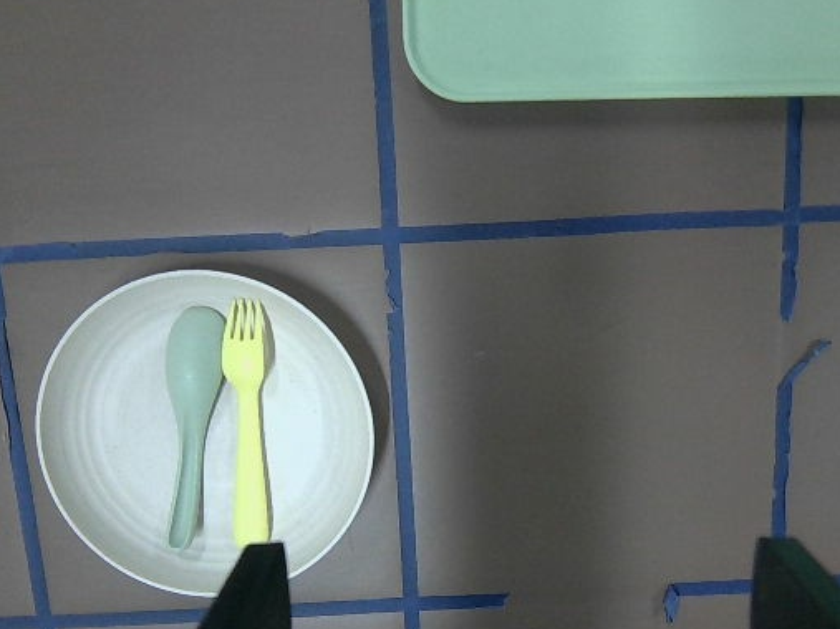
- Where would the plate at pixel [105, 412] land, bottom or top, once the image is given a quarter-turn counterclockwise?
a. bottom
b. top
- a
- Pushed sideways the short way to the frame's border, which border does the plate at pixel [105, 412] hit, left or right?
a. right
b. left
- b
